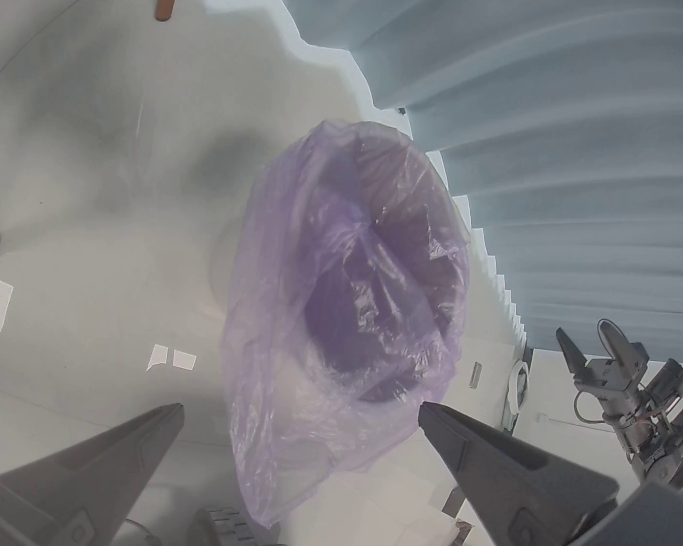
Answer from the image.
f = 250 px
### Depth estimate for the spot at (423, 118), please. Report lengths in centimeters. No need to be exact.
56

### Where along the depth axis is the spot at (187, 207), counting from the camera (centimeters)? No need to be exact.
28

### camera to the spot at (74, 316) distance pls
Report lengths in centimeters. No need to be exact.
18

